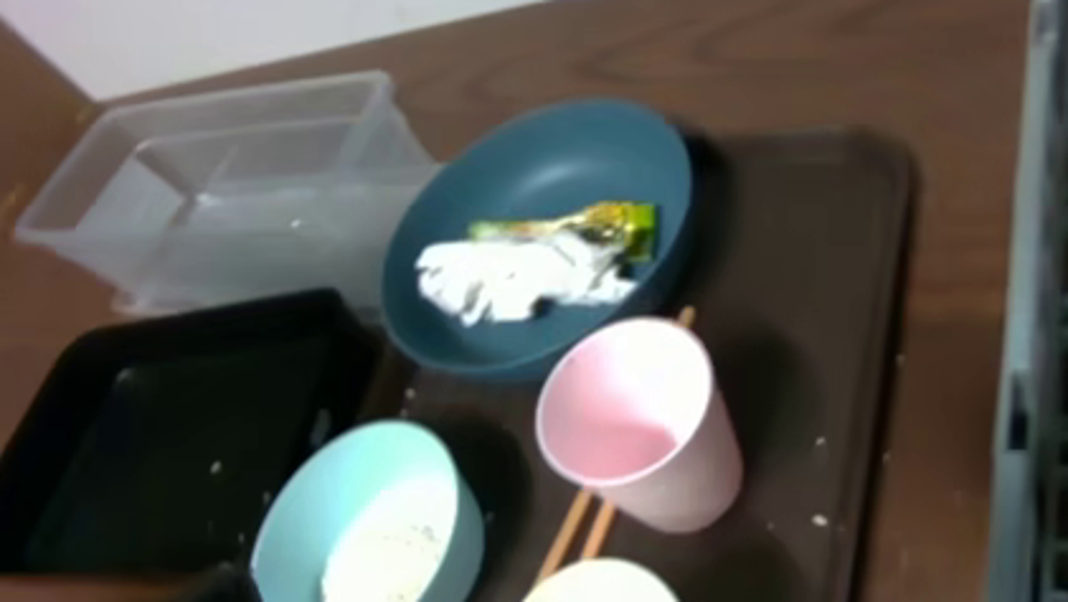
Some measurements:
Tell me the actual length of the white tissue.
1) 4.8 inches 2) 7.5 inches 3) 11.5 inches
1
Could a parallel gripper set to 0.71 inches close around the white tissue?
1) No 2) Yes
1
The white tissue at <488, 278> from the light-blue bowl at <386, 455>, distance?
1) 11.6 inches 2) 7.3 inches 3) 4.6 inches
3
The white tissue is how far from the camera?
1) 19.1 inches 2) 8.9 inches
1
